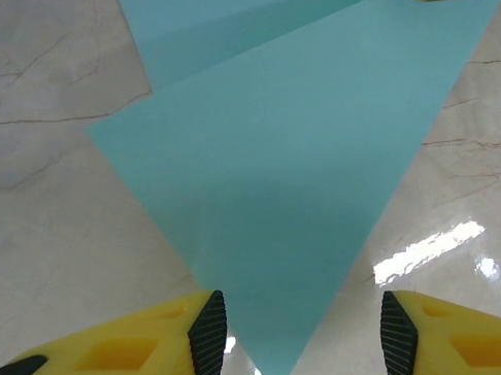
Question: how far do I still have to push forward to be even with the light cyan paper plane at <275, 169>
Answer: The axial distance from the jaws to the light cyan paper plane at <275, 169> is 3 centimetres.

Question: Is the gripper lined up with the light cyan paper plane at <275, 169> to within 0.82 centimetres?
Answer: no

